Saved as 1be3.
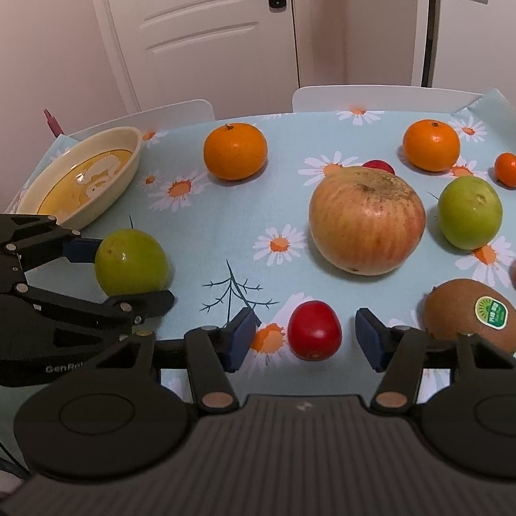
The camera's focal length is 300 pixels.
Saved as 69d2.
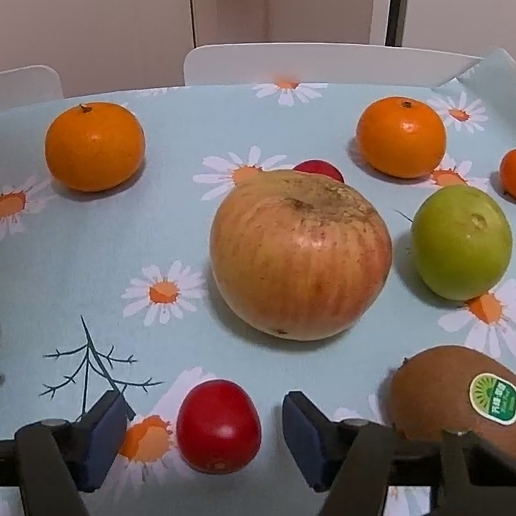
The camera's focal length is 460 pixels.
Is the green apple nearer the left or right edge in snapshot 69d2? right
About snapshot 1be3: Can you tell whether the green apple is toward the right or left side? right
